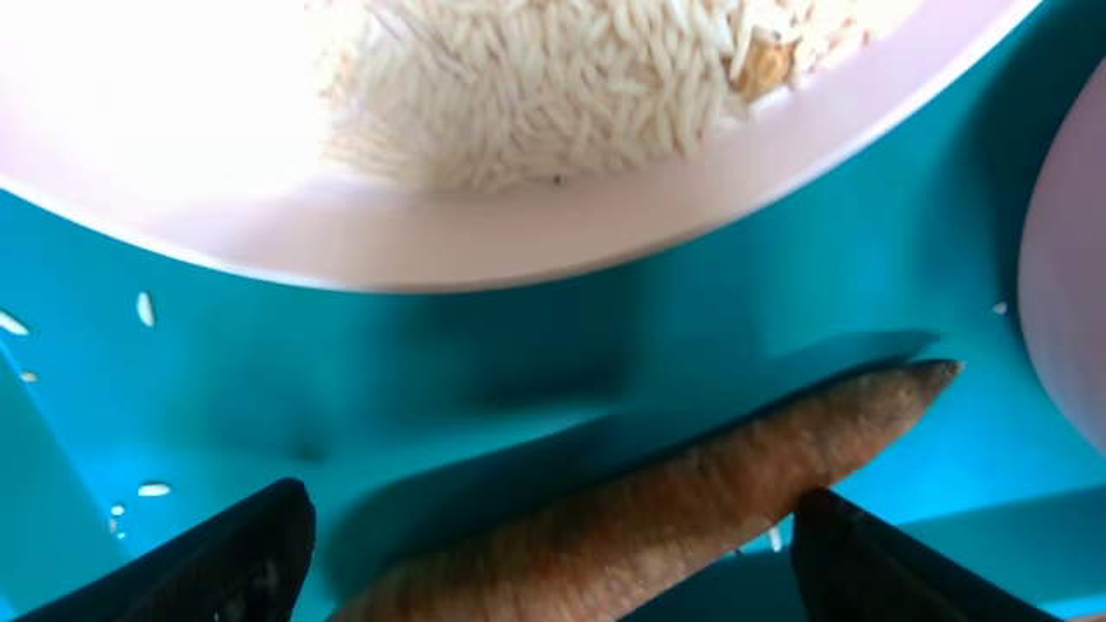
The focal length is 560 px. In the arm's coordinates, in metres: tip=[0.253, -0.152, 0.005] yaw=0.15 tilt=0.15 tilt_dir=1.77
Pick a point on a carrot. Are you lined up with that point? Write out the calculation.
Carrot: pixel (578, 562)
Where the gripper would land: (550, 470)
Offset right in the image ≈ 0.004 m
Offset up in the image ≈ -0.011 m
Image right, in the arm's axes = (cos(yaw), sin(yaw)) = (cos(0.15), sin(0.15)) = (0.989, 0.149)
Image up, in the arm's axes = (-sin(yaw), cos(yaw)) = (-0.149, 0.989)
Move = offset right × image right + offset up × image up = 0.004 × (0.989, 0.149) + (-0.011) × (-0.149, 0.989) = (0.006, -0.010) m
Target = tip + move = (0.253, -0.152) + (0.006, -0.010) = (0.259, -0.162) m
Distance to move = √(0.006² + (-0.010)²) = 0.012 m
Lined up (within 0.02 m)? 0.012 < 0.02, so yes
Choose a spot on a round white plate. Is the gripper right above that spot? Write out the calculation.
Round white plate: pixel (140, 111)
Where the gripper would land: (550, 470)
Offset right in the image ≈ -0.060 m
Offset up in the image ≈ 0.064 m
Image right, in the arm's axes = (cos(yaw), sin(yaw)) = (cos(0.15), sin(0.15)) = (0.989, 0.149)
Image up, in the arm's axes = (-sin(yaw), cos(yaw)) = (-0.149, 0.989)
Move = offset right × image right + offset up × image up = -0.060 × (0.989, 0.149) + 0.064 × (-0.149, 0.989) = (-0.069, 0.054) m
Target = tip + move = (0.253, -0.152) + (-0.069, 0.054) = (0.184, -0.098) m
Distance to move = √((-0.069)² + 0.054²) = 0.088 m
Lined up (within 0.02 m)? 0.088 ≥ 0.02, so no
